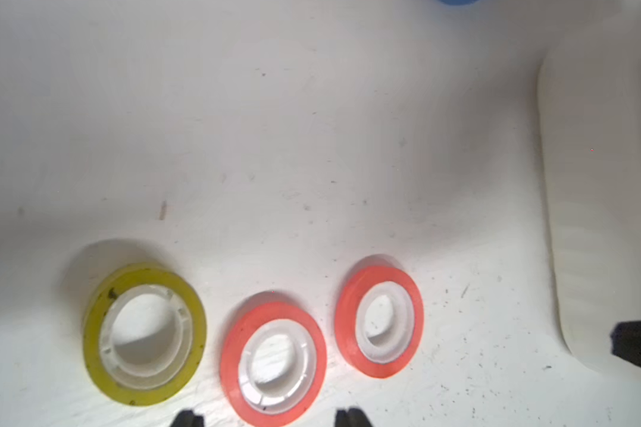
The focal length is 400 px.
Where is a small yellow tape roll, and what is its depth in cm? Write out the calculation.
Position in the image: (134, 382)
Endpoints: (84, 334), (205, 334)
Apparent span = 205 − 84 = 121 px
True span ≈ 4.4 cm
Distance = focal length × true span ÷ apparent span = 400 × 4.4 ÷ 121 = 14.5 cm
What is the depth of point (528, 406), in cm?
27.2
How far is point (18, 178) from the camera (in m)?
0.148
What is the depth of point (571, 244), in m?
0.266
